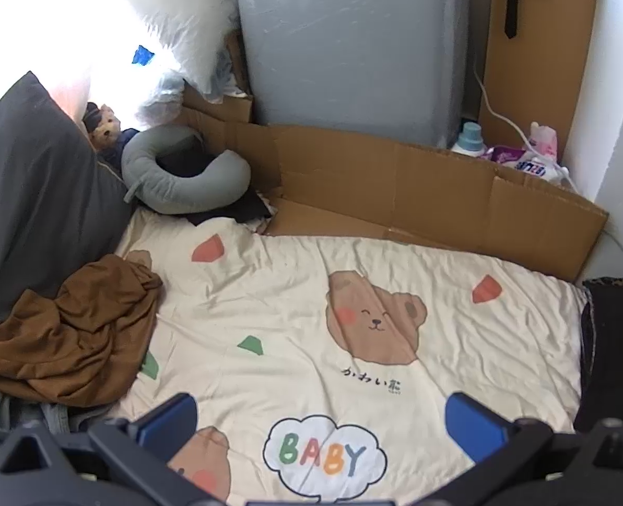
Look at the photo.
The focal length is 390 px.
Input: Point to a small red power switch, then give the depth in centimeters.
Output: I can't spot any small red power switch.
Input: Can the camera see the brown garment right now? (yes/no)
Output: Yes
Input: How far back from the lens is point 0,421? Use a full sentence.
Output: Point 0,421 appears at a camera distance of 42.8 centimetres.
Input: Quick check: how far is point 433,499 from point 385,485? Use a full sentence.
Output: Point 385,485 lies at a distance from point 433,499 of about 48.1 centimetres.
